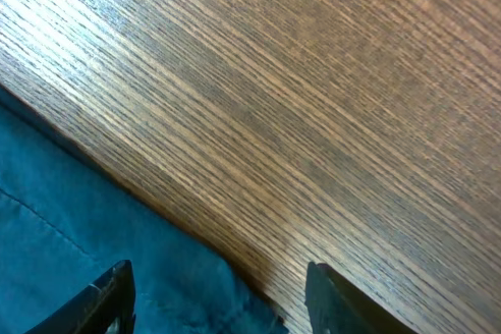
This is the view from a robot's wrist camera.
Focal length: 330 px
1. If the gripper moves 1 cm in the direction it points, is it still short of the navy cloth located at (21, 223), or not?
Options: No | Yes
Yes
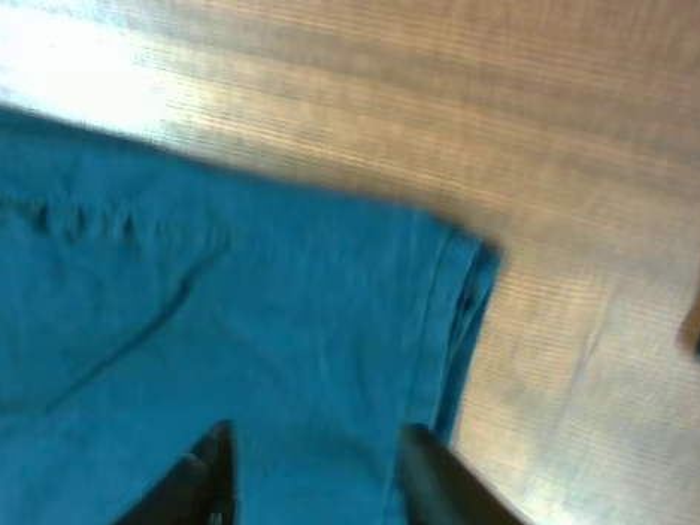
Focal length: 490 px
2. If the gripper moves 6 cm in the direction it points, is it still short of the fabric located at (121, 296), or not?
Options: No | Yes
Yes
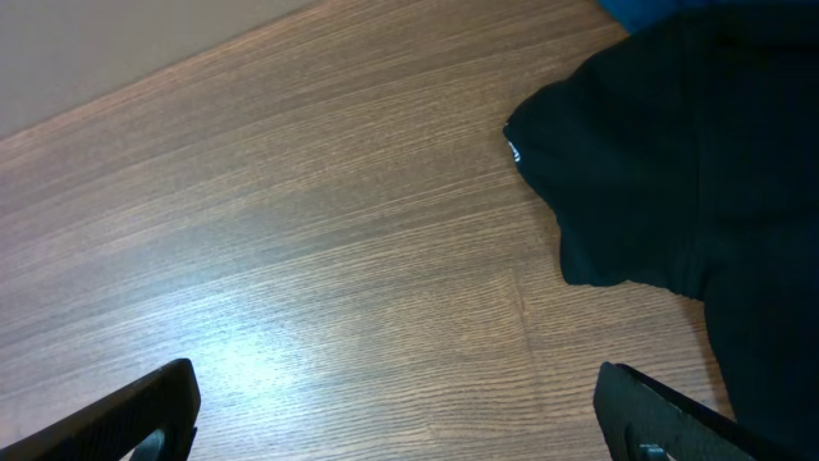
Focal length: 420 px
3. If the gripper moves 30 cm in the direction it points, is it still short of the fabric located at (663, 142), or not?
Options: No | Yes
No
